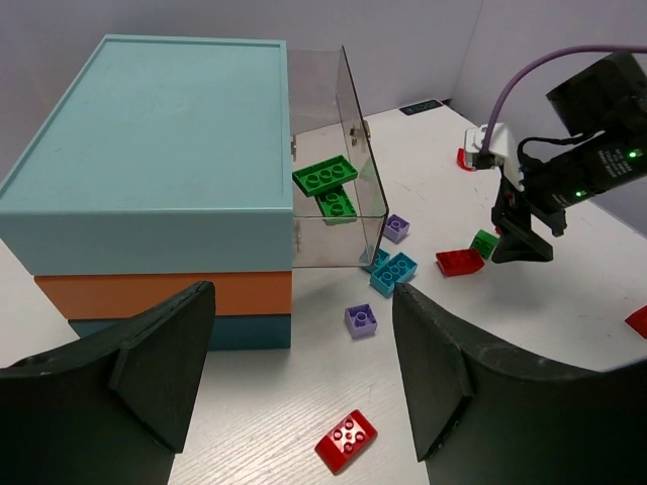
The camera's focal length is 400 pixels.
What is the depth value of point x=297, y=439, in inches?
16.4in.
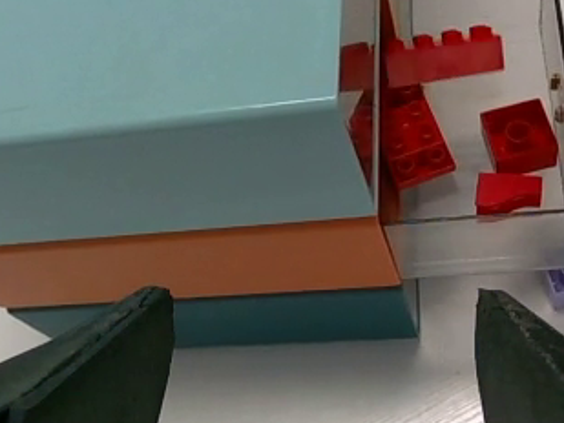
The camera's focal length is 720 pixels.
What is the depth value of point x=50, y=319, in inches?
16.9in.
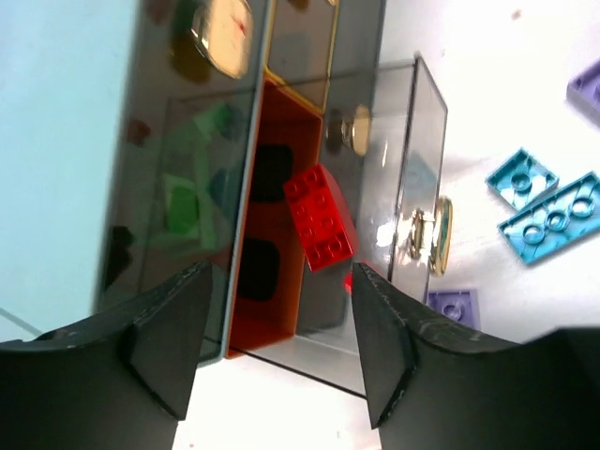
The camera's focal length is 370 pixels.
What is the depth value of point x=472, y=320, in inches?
10.2in.
